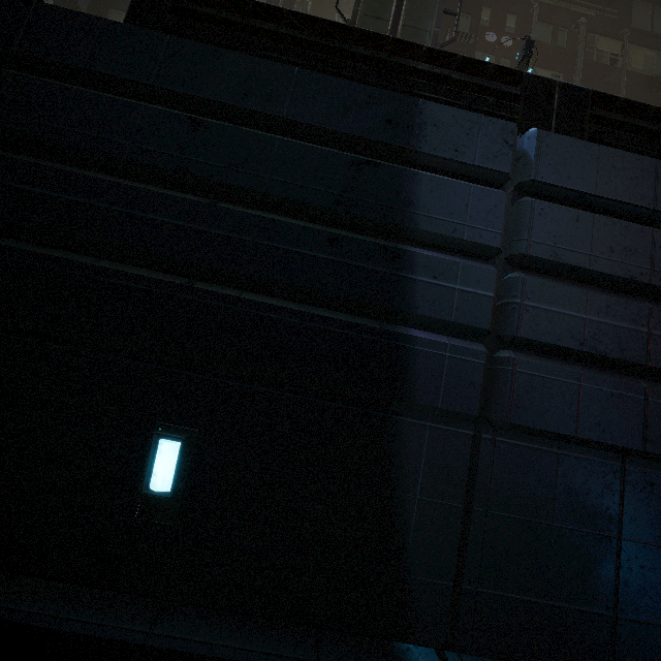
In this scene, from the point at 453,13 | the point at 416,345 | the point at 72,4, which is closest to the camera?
the point at 416,345

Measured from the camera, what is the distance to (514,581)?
11.1 ft

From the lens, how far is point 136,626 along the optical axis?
295 centimetres

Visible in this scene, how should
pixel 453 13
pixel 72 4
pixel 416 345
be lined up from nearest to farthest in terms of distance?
pixel 416 345 → pixel 453 13 → pixel 72 4

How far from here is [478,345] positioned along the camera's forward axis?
11.7ft

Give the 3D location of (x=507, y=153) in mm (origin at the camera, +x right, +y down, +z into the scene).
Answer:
(2094, -2094, 3906)

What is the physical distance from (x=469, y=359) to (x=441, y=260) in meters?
1.11

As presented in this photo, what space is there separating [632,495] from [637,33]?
2796 centimetres

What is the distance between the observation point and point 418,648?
11.1 ft

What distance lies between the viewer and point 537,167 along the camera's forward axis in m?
3.91

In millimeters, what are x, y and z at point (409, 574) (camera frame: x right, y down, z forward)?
(793, 2452, 3318)

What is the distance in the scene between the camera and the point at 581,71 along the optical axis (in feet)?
59.4

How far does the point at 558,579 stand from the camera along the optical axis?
3.42 metres

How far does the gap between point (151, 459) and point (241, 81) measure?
165 inches

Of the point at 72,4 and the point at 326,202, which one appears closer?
the point at 326,202

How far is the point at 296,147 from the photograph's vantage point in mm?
3703

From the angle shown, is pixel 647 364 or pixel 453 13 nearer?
pixel 647 364

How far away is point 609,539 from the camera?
3527 mm

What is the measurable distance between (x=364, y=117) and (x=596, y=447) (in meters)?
4.46

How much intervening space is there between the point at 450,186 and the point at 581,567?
14.2ft

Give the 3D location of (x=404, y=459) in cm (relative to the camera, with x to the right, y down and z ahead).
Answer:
(78, 136, 349)

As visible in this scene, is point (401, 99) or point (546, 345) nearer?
point (546, 345)

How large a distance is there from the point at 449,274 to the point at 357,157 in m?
1.68
